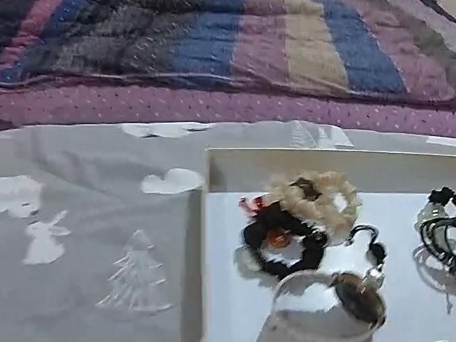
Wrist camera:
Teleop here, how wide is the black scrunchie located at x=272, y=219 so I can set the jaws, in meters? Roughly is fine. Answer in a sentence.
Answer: Edge to edge, the black scrunchie located at x=272, y=219 spans 0.06 meters.
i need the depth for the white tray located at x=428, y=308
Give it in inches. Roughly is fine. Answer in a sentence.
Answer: Looking through the camera, the white tray located at x=428, y=308 is about 12 inches away.
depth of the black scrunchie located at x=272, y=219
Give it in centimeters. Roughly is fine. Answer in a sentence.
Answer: In this image, the depth of the black scrunchie located at x=272, y=219 is roughly 35 centimeters.
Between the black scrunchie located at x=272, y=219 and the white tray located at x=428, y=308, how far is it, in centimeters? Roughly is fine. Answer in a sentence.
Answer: The vector from the white tray located at x=428, y=308 to the black scrunchie located at x=272, y=219 has a length of 14 centimeters.
